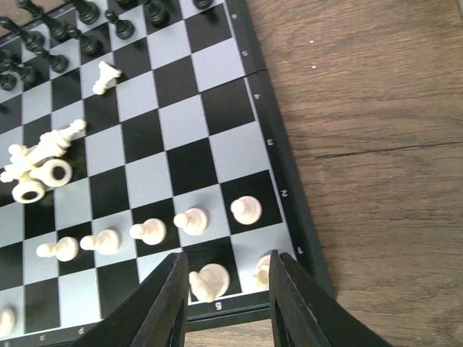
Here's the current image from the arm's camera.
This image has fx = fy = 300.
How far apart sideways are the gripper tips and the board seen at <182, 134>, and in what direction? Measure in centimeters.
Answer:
Something like 3.0 centimeters left.
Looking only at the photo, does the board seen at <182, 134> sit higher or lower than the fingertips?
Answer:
The board seen at <182, 134> is higher in the photo.
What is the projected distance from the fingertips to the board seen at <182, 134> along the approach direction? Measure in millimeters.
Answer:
115 millimeters or so.
